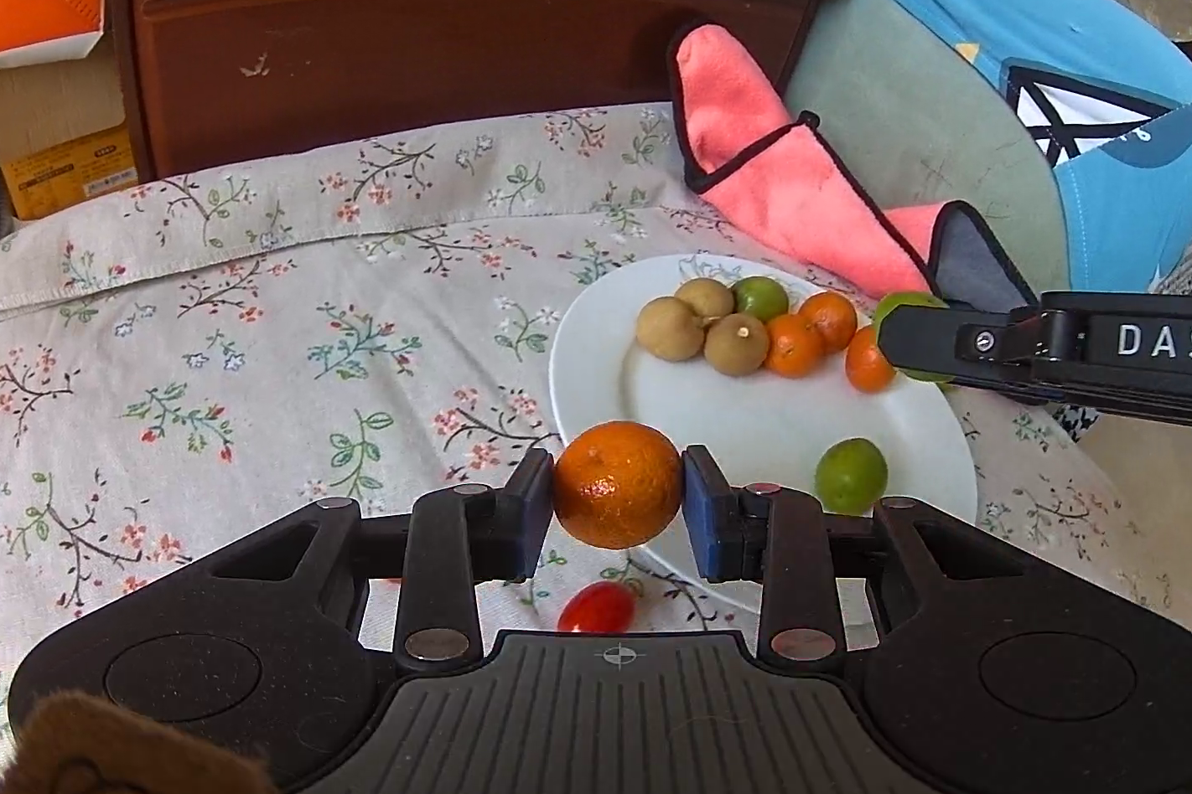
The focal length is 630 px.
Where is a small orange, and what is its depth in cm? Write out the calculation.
Pixel: (795, 354)
Opposite edges: (792, 378), (798, 315)
Span in pixels = sqrt((798 - 792)**2 + (378 - 315)**2) = 63 px
Physical span ~ 2.9 cm
Depth = focal length * physical span / span in pixels = 630 * 2.9 / 63 = 29.0 cm
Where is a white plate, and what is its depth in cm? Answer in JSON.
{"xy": [763, 426], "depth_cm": 26.2}
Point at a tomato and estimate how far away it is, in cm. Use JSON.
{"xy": [604, 607], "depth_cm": 17.7}
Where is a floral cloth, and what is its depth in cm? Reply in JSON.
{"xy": [176, 362], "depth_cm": 21.4}
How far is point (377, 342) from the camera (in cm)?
24.9
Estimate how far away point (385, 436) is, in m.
0.218
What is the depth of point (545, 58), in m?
0.340
